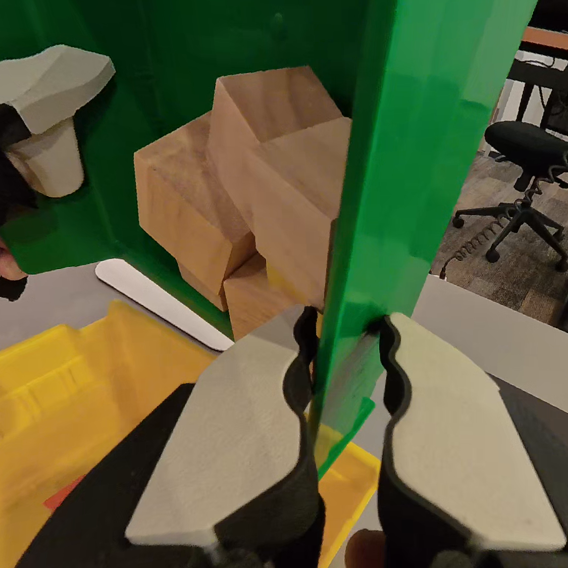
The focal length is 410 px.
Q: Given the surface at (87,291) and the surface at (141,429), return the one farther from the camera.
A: The surface at (87,291)
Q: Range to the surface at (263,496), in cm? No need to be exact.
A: About 6 centimetres
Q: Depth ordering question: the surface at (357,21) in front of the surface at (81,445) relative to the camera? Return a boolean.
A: True
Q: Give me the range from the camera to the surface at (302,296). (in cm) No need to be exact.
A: About 16 centimetres
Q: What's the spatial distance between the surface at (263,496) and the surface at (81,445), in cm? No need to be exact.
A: About 29 centimetres
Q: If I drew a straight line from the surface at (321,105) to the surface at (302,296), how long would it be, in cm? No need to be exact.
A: About 7 centimetres
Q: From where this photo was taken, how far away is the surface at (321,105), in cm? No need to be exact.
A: About 16 centimetres
